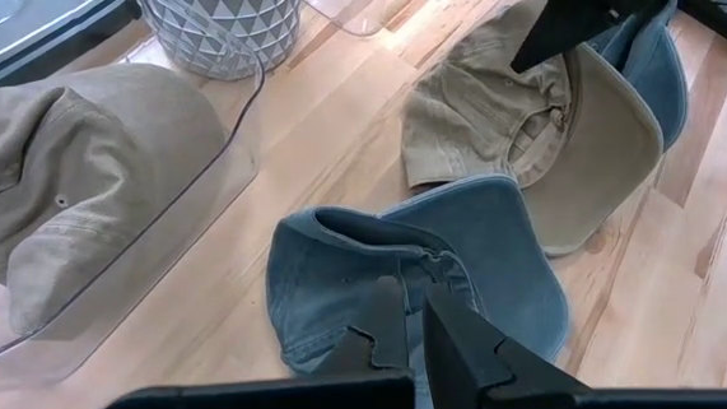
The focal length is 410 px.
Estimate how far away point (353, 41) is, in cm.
43.6
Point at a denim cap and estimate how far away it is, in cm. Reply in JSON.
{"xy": [456, 237], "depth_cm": 33.4}
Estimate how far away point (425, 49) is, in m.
0.455
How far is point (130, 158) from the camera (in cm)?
24.9
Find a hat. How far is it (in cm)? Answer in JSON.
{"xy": [551, 125], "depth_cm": 39.1}
